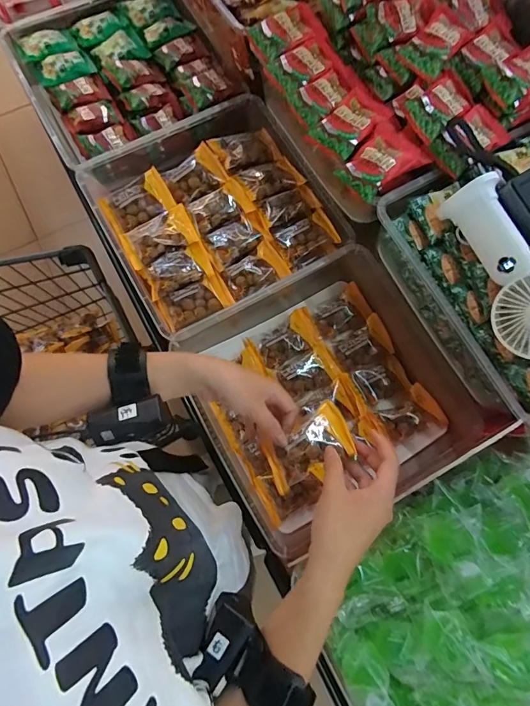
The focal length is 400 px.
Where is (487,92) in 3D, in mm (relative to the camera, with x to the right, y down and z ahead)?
(269, -314, 483)

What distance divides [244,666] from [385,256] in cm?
46.8

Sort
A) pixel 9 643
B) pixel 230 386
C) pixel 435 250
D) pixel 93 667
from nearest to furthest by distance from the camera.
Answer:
1. pixel 9 643
2. pixel 93 667
3. pixel 230 386
4. pixel 435 250

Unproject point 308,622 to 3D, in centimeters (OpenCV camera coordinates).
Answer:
(3.3, 20.7, 30.8)

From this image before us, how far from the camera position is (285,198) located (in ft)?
1.910

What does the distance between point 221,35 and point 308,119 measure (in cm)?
25.8

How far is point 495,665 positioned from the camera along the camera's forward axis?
34.5 cm

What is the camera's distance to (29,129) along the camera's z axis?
1.660 metres

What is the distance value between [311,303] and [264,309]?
0.073m

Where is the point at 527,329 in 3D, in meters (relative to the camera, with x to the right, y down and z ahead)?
(0.263, -0.024, 0.401)

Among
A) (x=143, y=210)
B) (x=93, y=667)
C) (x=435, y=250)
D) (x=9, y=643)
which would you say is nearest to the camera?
(x=9, y=643)

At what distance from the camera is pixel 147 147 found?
0.599 metres

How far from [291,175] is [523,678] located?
622mm

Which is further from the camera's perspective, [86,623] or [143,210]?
[143,210]

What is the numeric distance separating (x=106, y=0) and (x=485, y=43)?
0.598 meters

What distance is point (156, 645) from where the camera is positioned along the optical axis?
22.4 cm

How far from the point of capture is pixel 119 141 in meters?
0.601

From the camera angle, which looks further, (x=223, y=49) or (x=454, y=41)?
(x=223, y=49)

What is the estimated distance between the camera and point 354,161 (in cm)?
46.3

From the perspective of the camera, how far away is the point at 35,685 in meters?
0.162

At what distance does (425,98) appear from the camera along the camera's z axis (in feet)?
1.518

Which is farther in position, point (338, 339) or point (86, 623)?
point (338, 339)
